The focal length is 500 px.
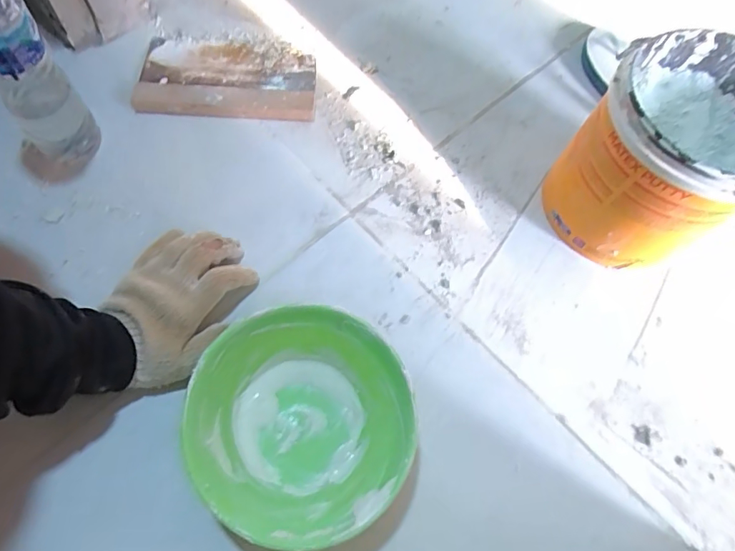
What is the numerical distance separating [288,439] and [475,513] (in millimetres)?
165

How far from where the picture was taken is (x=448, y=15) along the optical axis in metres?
0.65

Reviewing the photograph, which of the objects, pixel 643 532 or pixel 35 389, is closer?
pixel 35 389

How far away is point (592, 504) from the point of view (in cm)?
43.8

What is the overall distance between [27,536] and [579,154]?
560 millimetres

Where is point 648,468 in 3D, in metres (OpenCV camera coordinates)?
(0.238, 0.164, 0.454)

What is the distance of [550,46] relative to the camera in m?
0.63

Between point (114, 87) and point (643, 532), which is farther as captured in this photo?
point (114, 87)

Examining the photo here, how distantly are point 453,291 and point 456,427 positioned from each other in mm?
126

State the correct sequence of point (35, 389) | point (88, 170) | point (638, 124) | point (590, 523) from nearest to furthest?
point (35, 389)
point (638, 124)
point (590, 523)
point (88, 170)

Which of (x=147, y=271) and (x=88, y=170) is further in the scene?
(x=88, y=170)

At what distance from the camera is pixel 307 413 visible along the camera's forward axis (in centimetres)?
42.8

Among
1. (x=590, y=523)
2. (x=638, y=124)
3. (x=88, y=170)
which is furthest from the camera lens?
(x=88, y=170)

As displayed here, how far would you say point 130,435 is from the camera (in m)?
0.41

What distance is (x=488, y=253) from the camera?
51.2 centimetres

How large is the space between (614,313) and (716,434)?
4.99 inches

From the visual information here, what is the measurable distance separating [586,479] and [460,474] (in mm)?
107

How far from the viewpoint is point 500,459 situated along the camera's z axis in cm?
44.1

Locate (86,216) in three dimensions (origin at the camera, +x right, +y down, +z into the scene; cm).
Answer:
(-28.6, -5.9, 48.6)

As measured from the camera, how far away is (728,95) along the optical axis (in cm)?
46.0

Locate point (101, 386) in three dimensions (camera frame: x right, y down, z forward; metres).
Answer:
(-0.212, 0.088, 0.388)

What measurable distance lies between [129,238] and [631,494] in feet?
1.67

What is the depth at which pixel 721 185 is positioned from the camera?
0.38 metres
